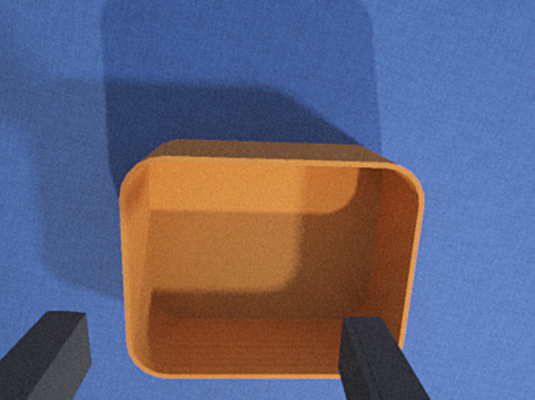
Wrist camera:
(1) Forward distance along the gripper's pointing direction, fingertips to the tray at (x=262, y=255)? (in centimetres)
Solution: 7.9 centimetres.
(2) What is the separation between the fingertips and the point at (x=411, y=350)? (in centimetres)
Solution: 14.8 centimetres.
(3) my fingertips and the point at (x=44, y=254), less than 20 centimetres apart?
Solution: Yes.
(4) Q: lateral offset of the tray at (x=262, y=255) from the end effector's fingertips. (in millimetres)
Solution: Right by 16 millimetres.
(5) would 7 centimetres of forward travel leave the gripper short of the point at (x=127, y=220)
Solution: No.
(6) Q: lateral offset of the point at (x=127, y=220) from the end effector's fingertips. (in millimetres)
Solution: Left by 37 millimetres.
